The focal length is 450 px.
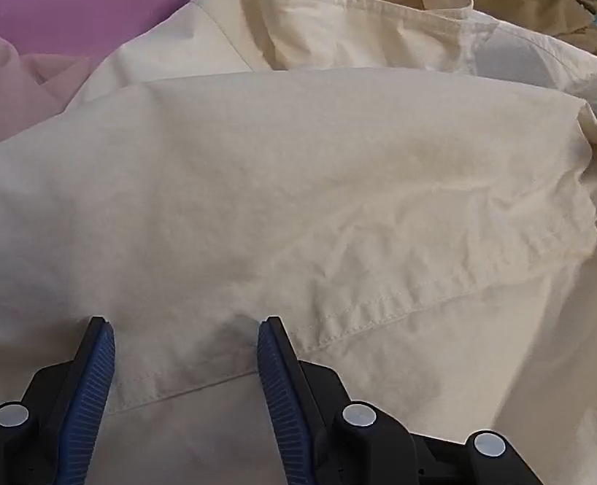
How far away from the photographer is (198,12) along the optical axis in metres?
0.218

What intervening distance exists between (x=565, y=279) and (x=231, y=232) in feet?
0.441

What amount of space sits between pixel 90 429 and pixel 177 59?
0.181 metres

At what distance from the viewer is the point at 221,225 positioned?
121mm

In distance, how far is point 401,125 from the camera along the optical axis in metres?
0.148

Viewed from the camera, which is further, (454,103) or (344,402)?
(454,103)

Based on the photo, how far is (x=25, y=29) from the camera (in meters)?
0.255

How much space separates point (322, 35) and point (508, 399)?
0.198 metres

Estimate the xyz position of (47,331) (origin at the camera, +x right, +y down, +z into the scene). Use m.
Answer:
(-0.062, 0.024, 0.100)

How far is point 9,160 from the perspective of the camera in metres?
0.103

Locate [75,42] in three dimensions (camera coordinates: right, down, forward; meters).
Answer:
(-0.162, -0.152, 0.283)

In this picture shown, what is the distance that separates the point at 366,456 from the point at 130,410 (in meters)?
0.063

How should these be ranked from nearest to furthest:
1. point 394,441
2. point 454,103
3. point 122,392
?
point 394,441, point 122,392, point 454,103

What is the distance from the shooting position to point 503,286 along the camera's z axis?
0.148m

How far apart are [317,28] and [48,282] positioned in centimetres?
19.6

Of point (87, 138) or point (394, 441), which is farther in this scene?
point (87, 138)

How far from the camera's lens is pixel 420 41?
248mm

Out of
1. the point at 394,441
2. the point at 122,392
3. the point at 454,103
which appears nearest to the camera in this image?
the point at 394,441

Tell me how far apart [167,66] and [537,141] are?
178 mm

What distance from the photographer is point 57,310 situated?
0.101 meters

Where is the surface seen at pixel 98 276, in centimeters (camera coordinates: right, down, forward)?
(-5.1, 0.9, 10.7)

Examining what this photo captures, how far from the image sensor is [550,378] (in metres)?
0.141

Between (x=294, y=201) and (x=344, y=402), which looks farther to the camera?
(x=294, y=201)
